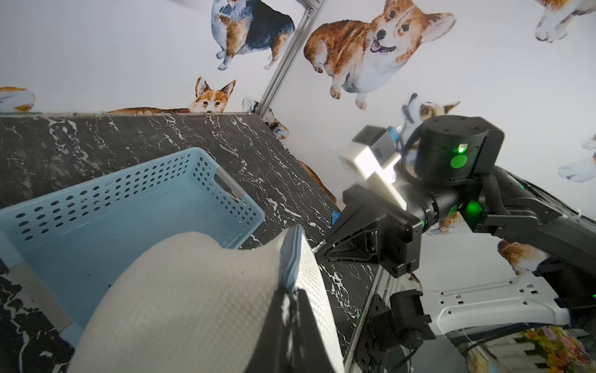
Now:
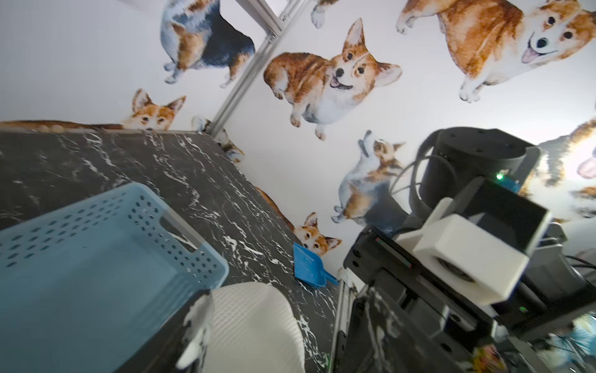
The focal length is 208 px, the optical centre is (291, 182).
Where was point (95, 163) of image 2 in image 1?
[172, 137]
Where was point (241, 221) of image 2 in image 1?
[283, 188]
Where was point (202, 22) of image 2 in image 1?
[243, 10]
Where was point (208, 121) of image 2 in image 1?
[256, 102]
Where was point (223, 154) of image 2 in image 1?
[270, 131]
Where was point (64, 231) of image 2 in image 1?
[153, 178]
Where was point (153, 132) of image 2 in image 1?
[212, 114]
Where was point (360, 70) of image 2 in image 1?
[405, 27]
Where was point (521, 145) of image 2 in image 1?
moved
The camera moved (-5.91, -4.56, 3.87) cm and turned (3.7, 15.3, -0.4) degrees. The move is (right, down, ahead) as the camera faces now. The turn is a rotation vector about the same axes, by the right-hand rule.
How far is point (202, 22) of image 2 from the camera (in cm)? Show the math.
Same point in image 1: (243, 10)
Lens distortion: small, but non-square pixels can throw off triangulation
Depth ≈ 48.7 cm
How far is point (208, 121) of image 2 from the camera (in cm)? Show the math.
Same point in image 1: (256, 102)
Lens distortion: small
With the camera's turn undone = (256, 102) rotated by (-3.7, -15.3, 0.4) degrees = (197, 111)
Parallax in x = 197 - 208 = -11 px
Pixels from centre = 197 - 291 = -94 px
Depth = (focal length * move right - pixels from centre * move ahead) / parallax = (208 * (-5.91) - (-94) * 3.87) / (-11) = (-1229.28 - (-363.78)) / (-11) = -865.5 / (-11) = 78.7 cm
